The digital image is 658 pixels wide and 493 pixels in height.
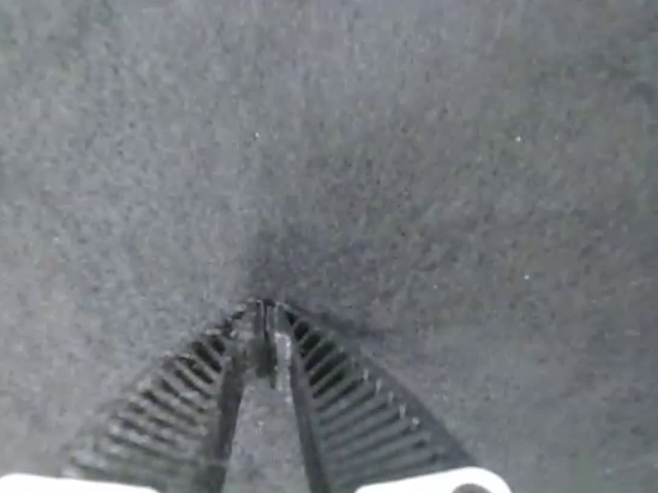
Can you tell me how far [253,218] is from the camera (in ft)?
0.36

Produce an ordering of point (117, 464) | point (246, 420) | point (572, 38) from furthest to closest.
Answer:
point (246, 420)
point (572, 38)
point (117, 464)

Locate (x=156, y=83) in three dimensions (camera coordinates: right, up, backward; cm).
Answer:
(-3.3, 3.1, -10.3)

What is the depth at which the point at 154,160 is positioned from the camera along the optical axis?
0.352 ft

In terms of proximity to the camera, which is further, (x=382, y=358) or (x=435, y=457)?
(x=382, y=358)

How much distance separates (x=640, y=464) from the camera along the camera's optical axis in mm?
127

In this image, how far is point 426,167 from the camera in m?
0.11

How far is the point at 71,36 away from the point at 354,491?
9.4 centimetres

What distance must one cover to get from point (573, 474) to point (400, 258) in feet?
0.22

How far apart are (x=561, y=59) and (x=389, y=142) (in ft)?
0.11

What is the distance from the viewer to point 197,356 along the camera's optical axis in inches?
4.01

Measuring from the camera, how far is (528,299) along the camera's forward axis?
0.378 feet

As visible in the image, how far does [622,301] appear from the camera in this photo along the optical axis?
0.12 metres

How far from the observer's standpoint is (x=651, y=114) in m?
0.10

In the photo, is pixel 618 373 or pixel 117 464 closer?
pixel 117 464

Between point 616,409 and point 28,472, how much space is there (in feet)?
0.45

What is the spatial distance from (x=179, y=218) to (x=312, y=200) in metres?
0.03

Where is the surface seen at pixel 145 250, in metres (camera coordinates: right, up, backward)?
(-0.038, -0.001, -0.113)

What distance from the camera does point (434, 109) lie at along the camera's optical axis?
104 millimetres

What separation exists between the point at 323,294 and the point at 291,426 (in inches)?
1.31

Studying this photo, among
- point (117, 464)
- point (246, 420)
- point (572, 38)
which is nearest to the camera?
point (117, 464)

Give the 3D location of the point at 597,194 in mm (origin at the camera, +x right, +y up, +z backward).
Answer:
(52, 10, -109)

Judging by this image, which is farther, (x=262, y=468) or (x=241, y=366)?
(x=262, y=468)
